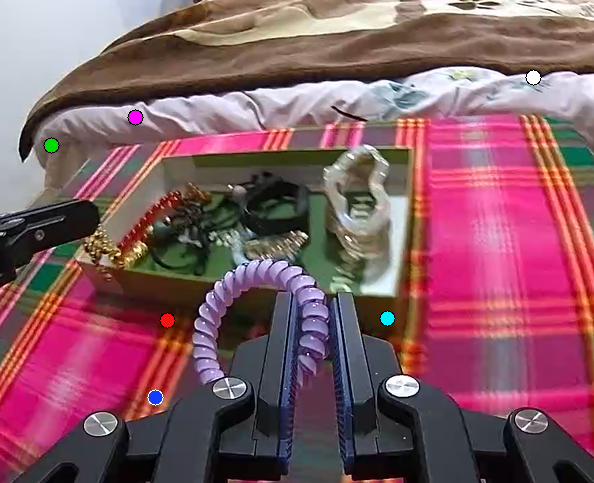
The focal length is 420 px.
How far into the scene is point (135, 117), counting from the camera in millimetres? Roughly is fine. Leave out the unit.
691
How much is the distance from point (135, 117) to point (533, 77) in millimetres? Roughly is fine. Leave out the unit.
675
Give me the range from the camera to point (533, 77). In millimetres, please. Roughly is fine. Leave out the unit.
523
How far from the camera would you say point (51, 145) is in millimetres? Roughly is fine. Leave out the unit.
759
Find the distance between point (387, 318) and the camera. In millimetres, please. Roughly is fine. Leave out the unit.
231
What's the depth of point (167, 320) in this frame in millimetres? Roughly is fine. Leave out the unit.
284
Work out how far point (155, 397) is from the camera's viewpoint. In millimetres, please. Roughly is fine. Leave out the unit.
238
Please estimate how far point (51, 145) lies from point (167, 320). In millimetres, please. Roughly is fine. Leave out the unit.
688
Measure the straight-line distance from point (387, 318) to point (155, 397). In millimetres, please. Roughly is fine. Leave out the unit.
149
